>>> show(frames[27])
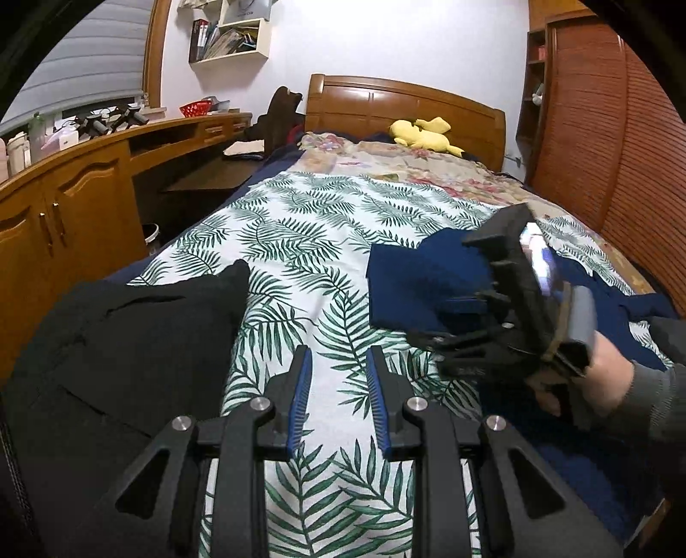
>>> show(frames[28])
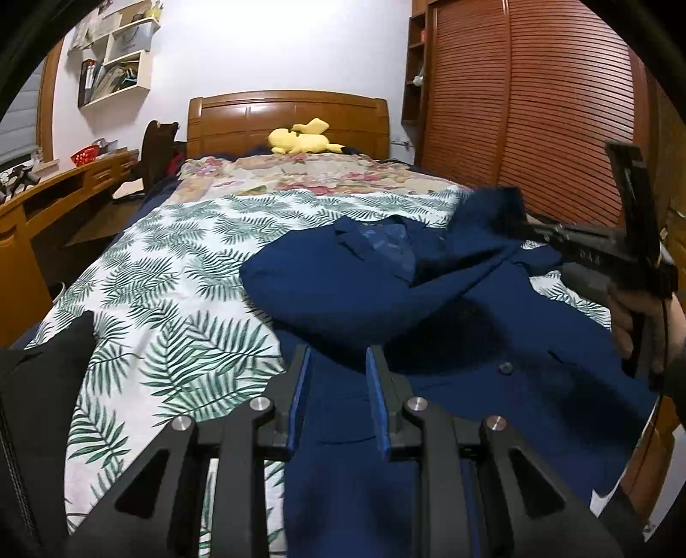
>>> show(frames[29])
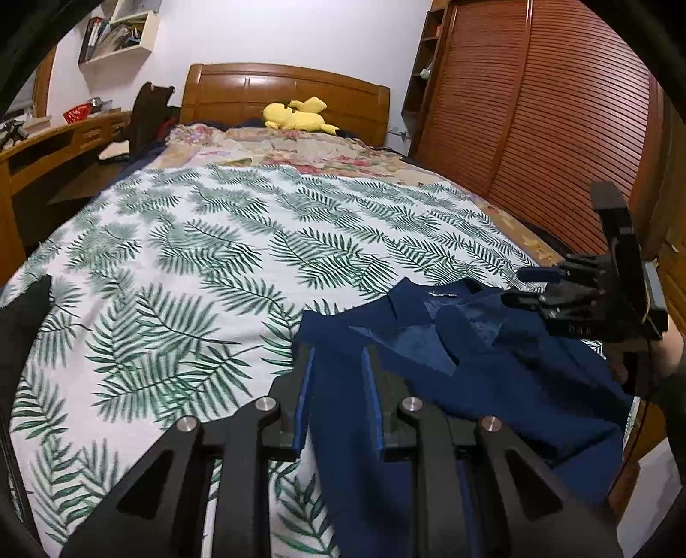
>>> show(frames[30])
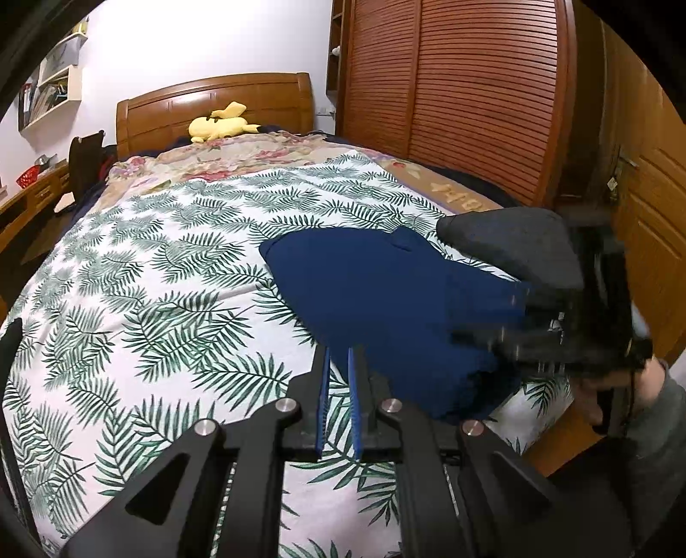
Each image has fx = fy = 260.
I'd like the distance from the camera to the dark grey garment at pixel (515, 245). approximately 381 millimeters
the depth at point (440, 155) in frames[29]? approximately 1371 millimeters
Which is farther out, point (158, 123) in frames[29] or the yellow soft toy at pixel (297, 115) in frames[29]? the yellow soft toy at pixel (297, 115) in frames[29]
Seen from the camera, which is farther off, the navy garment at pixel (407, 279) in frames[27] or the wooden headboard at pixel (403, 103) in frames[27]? the wooden headboard
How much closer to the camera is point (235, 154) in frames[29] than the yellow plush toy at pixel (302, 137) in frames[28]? 549 millimeters
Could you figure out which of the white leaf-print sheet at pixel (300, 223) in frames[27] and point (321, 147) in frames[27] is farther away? point (321, 147) in frames[27]
